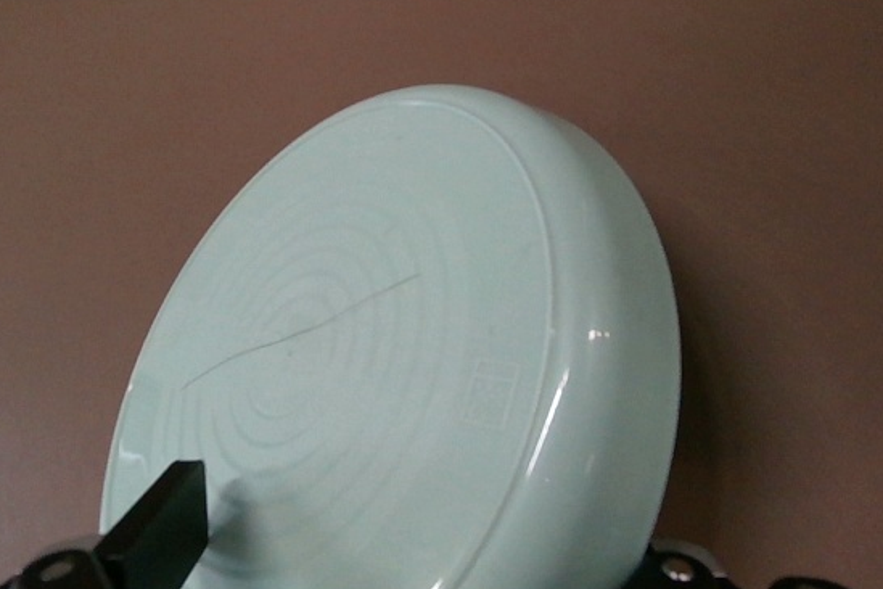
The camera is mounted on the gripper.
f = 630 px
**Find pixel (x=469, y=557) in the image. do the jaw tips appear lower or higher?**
higher

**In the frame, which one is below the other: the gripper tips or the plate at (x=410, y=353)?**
the gripper tips

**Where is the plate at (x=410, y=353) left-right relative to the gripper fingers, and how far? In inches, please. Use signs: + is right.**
0.2

